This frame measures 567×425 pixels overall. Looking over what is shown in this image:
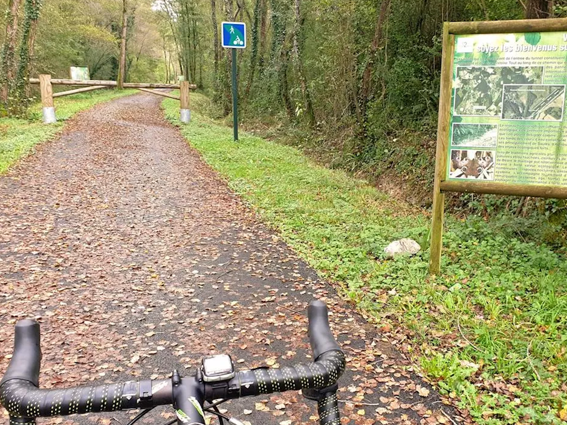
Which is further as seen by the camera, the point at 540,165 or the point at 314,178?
the point at 314,178

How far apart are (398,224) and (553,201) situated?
2.36m

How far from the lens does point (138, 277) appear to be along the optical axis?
6447mm

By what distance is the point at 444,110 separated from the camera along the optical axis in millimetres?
5743

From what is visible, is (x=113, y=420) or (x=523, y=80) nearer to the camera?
(x=113, y=420)

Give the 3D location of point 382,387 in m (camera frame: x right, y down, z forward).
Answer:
(0.82, 1.44, 4.08)

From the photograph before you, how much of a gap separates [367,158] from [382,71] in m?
2.53

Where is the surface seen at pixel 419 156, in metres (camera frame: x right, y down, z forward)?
(3.31, -1.36, 12.28)

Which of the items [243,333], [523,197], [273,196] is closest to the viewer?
[243,333]

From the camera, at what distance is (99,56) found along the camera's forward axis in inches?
1933

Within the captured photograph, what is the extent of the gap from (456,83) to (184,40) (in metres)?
50.4

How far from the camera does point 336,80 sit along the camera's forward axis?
54.5 ft

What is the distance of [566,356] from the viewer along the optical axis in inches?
163

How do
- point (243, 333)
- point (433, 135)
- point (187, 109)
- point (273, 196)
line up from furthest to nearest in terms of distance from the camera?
1. point (187, 109)
2. point (433, 135)
3. point (273, 196)
4. point (243, 333)

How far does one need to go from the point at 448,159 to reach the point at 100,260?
4.68m

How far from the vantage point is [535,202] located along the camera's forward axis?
25.0 feet

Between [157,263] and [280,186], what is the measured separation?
485 cm

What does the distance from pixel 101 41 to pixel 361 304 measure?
151 ft

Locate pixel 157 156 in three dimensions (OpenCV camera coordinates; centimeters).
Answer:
(-353, -155, 1479)

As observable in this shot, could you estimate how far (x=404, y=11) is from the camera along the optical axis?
1453 cm

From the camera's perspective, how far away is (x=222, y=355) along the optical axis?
1.53m

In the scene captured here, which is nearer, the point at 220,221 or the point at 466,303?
the point at 466,303

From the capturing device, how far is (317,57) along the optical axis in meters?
19.5
